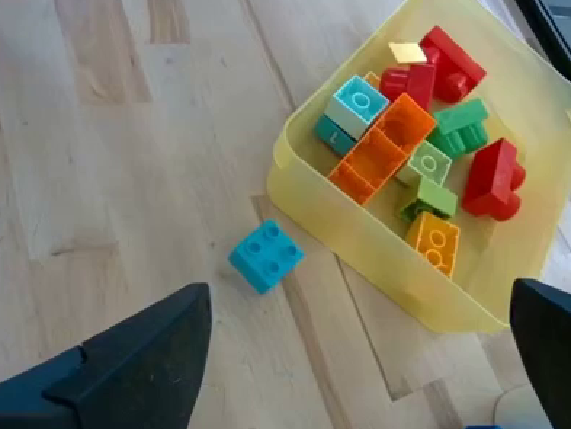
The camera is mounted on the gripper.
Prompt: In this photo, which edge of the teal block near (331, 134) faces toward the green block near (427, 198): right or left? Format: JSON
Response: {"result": "right"}

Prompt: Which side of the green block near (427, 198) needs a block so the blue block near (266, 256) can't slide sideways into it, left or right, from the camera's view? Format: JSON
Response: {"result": "left"}

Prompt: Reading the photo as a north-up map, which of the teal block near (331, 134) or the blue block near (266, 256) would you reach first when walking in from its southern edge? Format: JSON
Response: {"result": "the blue block"}

